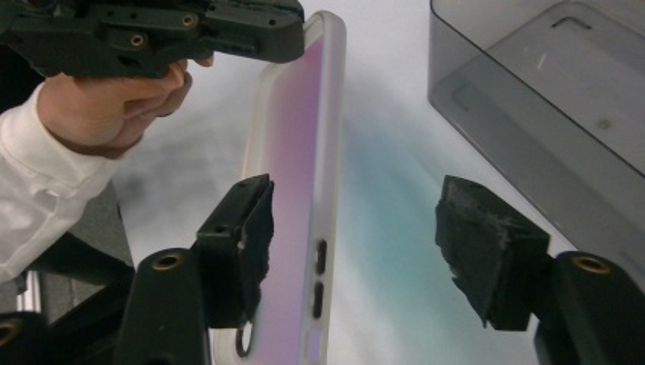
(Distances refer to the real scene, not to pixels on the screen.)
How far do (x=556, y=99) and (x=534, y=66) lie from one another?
1.44 inches

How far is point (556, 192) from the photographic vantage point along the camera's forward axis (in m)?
0.20

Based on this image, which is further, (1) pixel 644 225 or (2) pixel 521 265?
(1) pixel 644 225

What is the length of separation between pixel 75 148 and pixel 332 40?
0.611ft

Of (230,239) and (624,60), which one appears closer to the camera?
(230,239)

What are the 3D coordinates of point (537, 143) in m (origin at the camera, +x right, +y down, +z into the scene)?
(0.125, -0.022, 0.190)

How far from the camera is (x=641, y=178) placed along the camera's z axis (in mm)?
141

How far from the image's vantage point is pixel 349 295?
24.6 cm

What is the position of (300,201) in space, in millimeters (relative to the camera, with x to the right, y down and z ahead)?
(-8, 7, 125)

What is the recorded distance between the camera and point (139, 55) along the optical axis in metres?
0.14

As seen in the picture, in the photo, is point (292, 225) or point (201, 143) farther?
point (201, 143)

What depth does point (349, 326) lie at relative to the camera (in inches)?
9.38

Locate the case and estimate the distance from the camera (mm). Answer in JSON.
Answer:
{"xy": [294, 152], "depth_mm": 139}

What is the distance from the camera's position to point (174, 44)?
5.56 inches

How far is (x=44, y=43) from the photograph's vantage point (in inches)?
5.48

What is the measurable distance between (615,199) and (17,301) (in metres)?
1.48

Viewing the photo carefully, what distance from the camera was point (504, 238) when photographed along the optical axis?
70mm

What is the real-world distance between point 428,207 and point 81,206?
27.3cm
